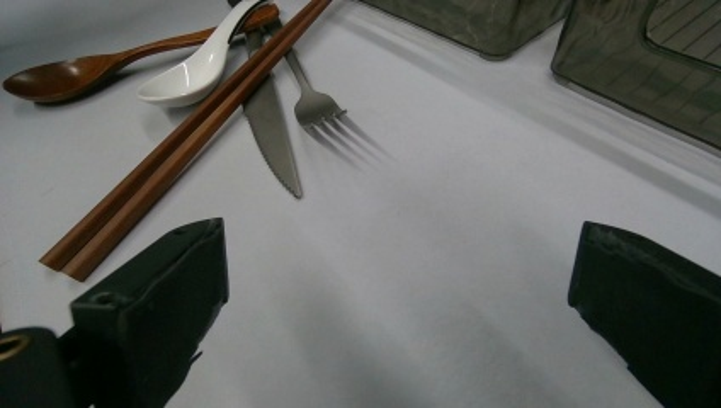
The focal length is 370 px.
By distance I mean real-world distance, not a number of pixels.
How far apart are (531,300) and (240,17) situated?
244 mm

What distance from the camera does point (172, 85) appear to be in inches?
8.66

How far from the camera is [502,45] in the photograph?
202mm

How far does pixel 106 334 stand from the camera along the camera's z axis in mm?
53

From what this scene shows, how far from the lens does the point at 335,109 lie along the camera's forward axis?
19.9cm

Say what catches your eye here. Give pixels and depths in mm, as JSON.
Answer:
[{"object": "knife", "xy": [272, 131], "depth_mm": 196}]

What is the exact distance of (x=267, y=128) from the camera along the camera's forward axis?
0.650 ft

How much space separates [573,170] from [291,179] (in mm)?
125

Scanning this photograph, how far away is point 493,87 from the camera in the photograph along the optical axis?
19.6 centimetres

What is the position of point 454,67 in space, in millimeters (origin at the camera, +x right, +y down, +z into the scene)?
(54, -78, 211)

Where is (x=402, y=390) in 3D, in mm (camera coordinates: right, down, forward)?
(13, 58, 116)

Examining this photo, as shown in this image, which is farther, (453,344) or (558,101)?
(558,101)

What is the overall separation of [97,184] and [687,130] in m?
0.282

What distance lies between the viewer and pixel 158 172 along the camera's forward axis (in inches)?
7.07

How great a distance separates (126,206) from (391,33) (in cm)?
18.7

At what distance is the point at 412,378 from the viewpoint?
117mm

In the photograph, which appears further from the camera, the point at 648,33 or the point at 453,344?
the point at 648,33

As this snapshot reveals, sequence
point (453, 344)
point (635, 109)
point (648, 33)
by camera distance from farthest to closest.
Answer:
point (635, 109) > point (648, 33) > point (453, 344)
